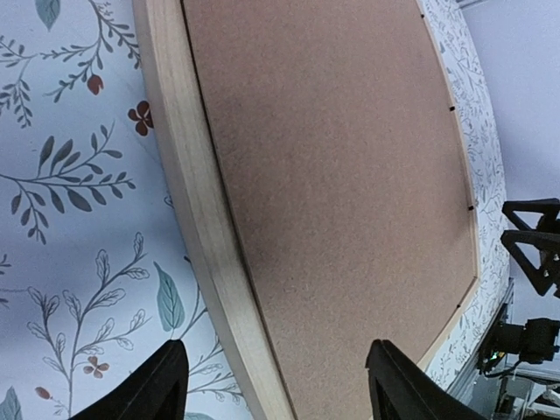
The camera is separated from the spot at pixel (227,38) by 13.1 centimetres.
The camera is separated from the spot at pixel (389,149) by 20.6 centimetres.
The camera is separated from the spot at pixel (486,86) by 53.4 centimetres.
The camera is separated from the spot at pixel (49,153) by 10.5 centimetres.
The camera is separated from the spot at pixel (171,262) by 13.8 centimetres.
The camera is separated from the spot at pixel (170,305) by 13.5 centimetres.
